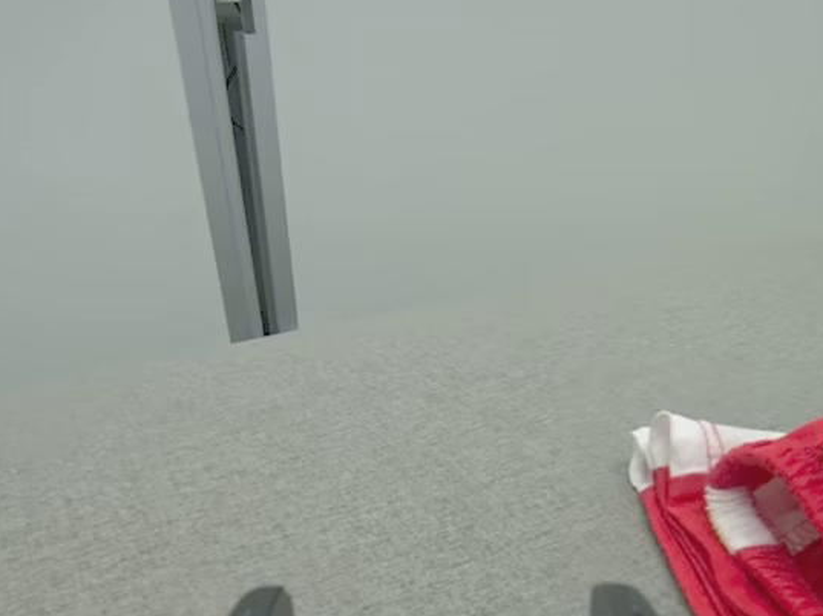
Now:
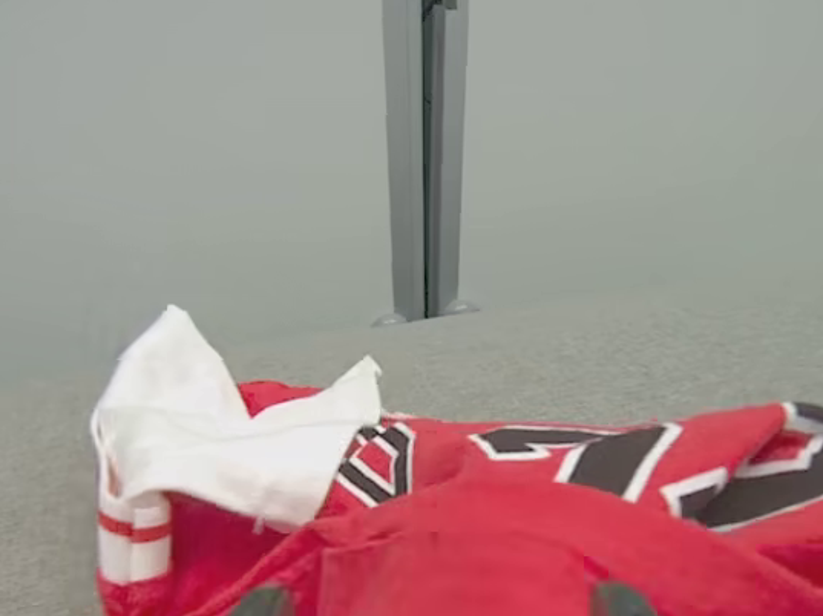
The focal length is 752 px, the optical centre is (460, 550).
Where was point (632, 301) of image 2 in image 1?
[445, 302]
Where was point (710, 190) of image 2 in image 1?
[541, 202]
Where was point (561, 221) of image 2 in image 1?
[395, 240]
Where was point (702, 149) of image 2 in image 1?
[527, 162]
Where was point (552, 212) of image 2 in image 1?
[384, 231]
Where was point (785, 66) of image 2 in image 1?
[597, 77]
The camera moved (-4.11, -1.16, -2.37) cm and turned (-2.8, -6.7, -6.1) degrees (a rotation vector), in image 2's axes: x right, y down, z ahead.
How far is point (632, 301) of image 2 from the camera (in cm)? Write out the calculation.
Same point in image 1: (445, 302)
Lens distortion: small
With the camera's turn undone = (445, 302) rotated by (2.8, 6.7, 6.1) degrees = (563, 263)
Parallax in x = 563 - 632 = -69 px
Pixels from centre = 563 - 460 = 103 px
Depth = (focal length * move right - pixels from centre * move ahead) / parallax = (752 * (-4.11) - 103 * (-2.37)) / (-69) = (-3090.72 - (-244.11)) / (-69) = -2846.61 / (-69) = 41.3 cm
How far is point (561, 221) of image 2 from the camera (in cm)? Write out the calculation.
Same point in image 1: (395, 240)
Lens distortion: small
With the camera's turn undone = (395, 240) rotated by (2.8, 6.7, 6.1) degrees = (518, 196)
Parallax in x = 518 - 561 = -43 px
Pixels from centre = 518 - 460 = 58 px
Depth = (focal length * move right - pixels from centre * move ahead) / parallax = (752 * (-4.11) - 58 * (-2.37)) / (-43) = (-3090.72 - (-137.46)) / (-43) = -2953.26 / (-43) = 68.7 cm
